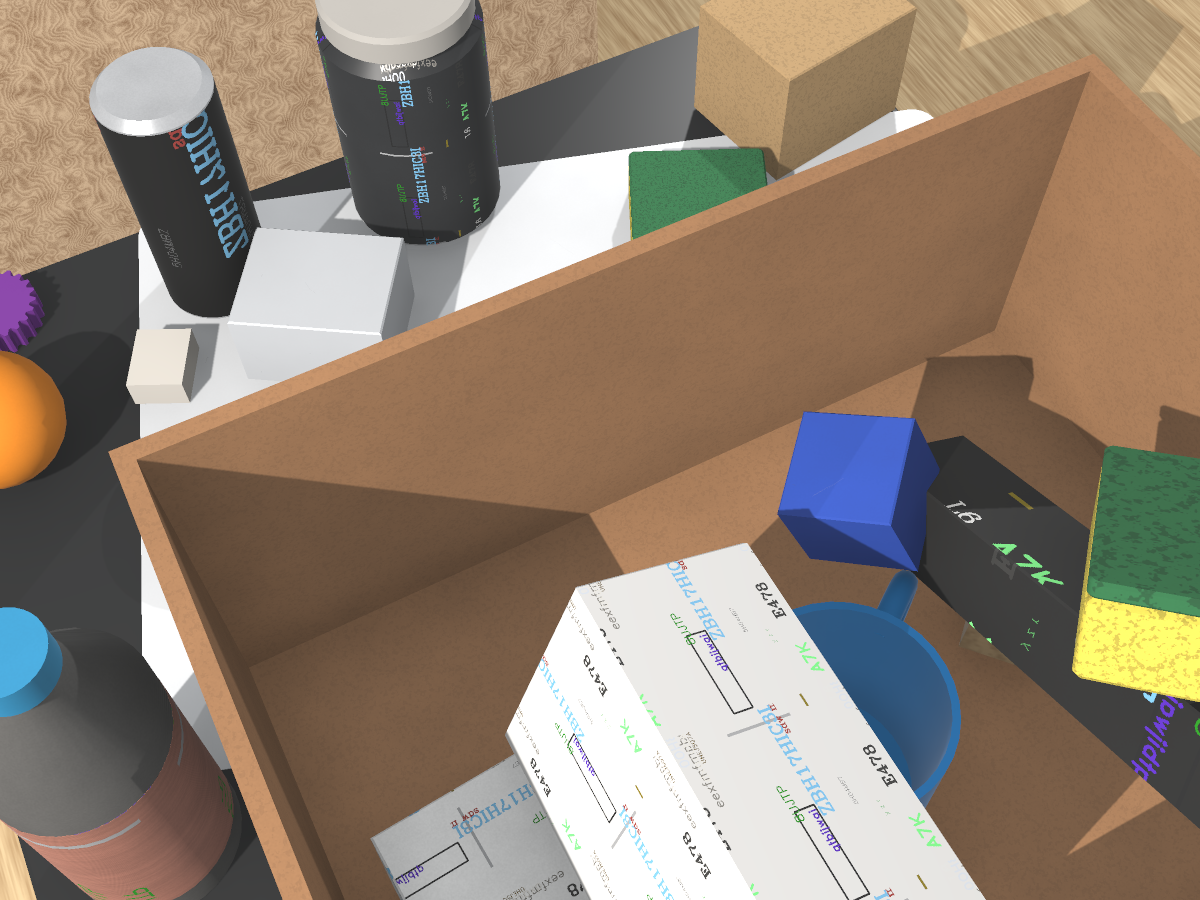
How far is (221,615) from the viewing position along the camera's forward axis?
1.842ft

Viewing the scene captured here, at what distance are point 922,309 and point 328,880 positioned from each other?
35.3cm

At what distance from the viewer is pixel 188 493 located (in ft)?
1.608

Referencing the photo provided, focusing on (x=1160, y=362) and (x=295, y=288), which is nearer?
(x=1160, y=362)

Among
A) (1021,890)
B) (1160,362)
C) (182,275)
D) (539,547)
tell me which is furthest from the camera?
(182,275)

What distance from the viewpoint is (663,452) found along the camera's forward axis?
631 mm

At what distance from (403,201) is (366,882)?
0.324 m

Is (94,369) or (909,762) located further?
(94,369)

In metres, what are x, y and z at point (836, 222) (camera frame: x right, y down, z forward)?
(0.092, -0.088, 0.552)

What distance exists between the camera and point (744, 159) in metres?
0.724

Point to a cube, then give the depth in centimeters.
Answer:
(859,489), 51.4 centimeters

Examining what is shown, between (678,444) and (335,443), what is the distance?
0.179 m

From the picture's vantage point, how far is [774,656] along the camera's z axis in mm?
441

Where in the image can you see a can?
(179, 172)

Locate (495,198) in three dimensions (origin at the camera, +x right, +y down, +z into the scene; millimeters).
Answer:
(-54, -130, 735)

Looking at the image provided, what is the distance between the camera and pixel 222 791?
1.784 feet

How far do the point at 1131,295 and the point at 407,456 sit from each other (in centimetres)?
30.4

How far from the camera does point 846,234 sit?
562 mm

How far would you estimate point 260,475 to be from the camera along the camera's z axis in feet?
1.647
